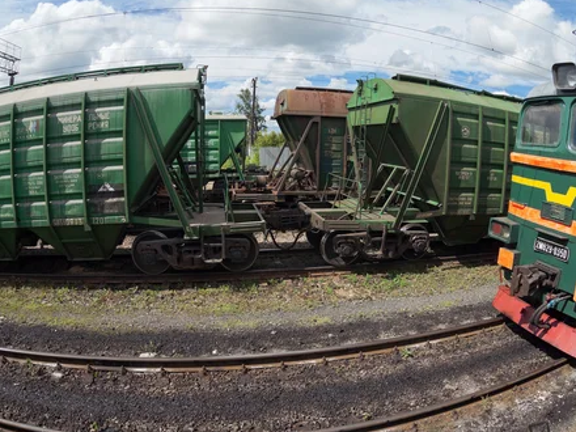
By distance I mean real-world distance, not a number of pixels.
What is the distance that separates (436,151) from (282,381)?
217 inches

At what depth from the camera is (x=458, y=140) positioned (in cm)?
832

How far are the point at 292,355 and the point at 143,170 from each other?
13.5 feet

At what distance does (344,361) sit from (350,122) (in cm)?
622

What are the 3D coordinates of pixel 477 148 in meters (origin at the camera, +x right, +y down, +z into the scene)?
(3.89, -1.38, 8.53)

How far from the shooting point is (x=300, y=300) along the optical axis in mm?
7256

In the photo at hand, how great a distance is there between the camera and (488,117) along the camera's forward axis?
861 cm

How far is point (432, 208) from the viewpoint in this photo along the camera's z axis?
8790mm

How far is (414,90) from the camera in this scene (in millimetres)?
8117

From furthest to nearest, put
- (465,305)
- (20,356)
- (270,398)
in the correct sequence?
(465,305), (20,356), (270,398)

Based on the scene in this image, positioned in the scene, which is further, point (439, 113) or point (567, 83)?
point (439, 113)

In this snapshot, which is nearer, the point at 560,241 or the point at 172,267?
the point at 560,241

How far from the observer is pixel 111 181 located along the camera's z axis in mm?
7401

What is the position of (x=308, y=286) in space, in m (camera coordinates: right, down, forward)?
(0.38, 1.30, 7.87)

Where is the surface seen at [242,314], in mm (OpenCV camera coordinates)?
(-705, 1561, 6719)

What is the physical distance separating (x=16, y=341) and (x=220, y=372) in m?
3.14

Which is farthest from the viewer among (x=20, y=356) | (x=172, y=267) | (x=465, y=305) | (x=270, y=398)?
(x=172, y=267)

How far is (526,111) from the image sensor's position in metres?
5.86

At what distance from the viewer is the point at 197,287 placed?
7825mm

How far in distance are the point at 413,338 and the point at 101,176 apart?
18.6 feet

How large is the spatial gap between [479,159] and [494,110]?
42.5 inches

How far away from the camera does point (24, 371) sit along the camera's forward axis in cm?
540
